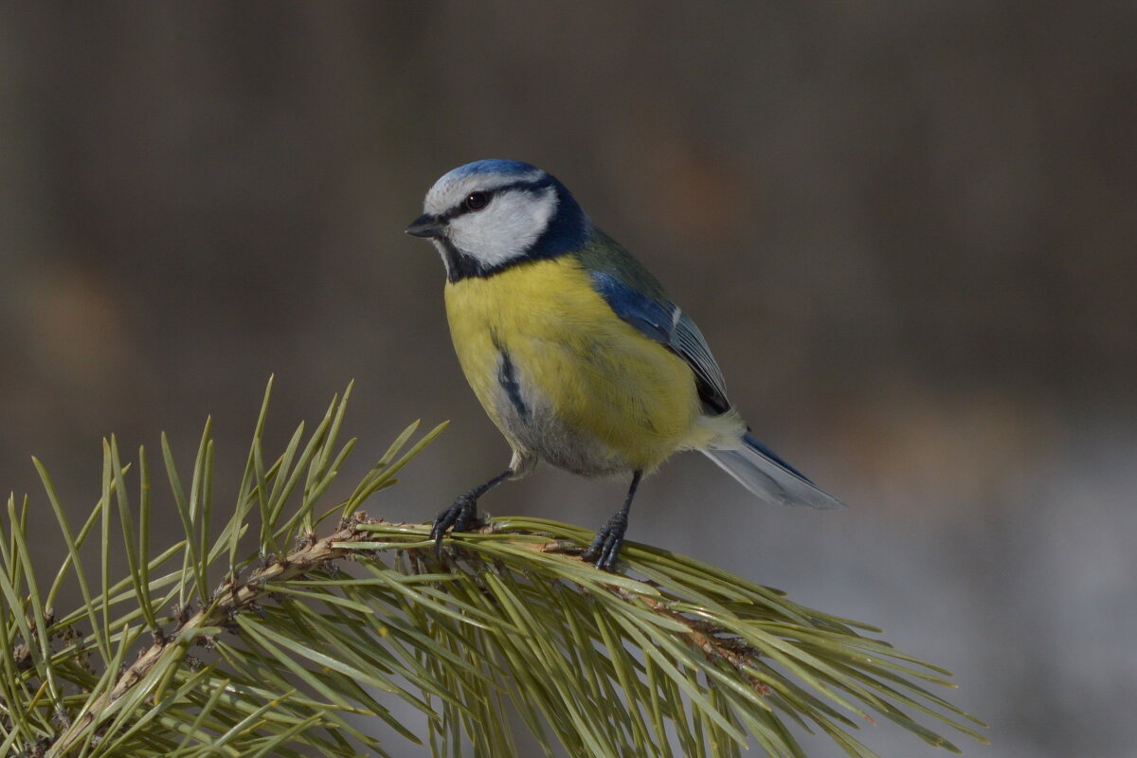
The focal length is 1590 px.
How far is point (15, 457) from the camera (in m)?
0.456
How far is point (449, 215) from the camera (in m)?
0.351
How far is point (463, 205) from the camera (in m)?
0.352
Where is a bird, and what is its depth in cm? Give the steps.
Location: (580, 351)
Edges: (437, 183), (815, 507)
Apparent size = √((815 - 437)² + (507 - 183)²) = 498 px
Actual size ≈ 10.5 cm
Distance from the camera = focal length · actual size / apparent size = 1590 · 10.5 / 498 = 33.5 cm
